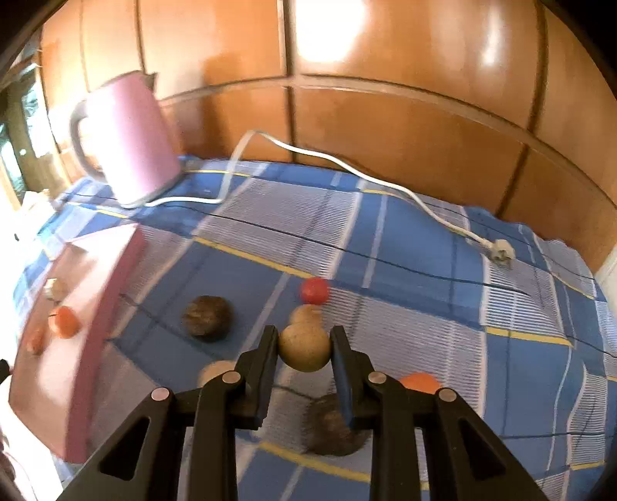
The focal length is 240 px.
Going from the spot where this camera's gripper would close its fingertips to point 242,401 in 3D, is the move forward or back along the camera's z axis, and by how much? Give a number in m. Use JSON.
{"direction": "back", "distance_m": 0.063}

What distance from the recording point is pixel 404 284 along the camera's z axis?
0.22m

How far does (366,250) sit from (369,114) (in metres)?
0.22

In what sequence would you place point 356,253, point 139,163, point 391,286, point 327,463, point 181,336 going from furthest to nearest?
point 139,163, point 356,253, point 391,286, point 181,336, point 327,463

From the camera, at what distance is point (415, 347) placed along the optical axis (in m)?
0.18

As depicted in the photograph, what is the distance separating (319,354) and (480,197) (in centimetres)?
38.4

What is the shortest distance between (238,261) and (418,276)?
19.0 cm

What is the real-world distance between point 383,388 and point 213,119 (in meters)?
0.50

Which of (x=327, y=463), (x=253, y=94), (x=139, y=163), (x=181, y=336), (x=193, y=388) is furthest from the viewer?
(x=253, y=94)

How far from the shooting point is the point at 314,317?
0.600 ft

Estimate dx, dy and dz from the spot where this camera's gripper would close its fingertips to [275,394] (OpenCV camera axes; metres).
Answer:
(-0.022, 0.058, 0.030)

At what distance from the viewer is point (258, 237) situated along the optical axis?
0.874 ft

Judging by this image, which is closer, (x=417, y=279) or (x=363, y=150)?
(x=417, y=279)

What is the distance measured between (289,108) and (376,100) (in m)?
0.14

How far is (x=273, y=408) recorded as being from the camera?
0.497ft

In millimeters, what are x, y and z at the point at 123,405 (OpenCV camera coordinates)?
(-157, 119, 135)

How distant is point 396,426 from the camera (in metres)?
0.05

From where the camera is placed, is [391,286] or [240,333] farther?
[391,286]

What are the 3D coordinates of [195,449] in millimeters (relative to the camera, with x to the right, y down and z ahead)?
(-27, 46, 42)

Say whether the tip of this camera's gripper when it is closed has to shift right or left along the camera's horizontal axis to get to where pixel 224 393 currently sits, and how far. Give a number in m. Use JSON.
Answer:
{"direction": "left", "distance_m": 0.026}

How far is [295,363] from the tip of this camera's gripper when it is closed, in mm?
30

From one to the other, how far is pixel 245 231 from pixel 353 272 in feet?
0.44

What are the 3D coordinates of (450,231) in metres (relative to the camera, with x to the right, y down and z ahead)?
(0.174, -0.044, 0.239)

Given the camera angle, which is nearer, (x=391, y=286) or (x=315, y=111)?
(x=391, y=286)

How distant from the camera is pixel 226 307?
186 millimetres

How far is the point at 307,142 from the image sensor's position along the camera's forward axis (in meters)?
0.36

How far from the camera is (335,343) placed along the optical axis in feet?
0.33
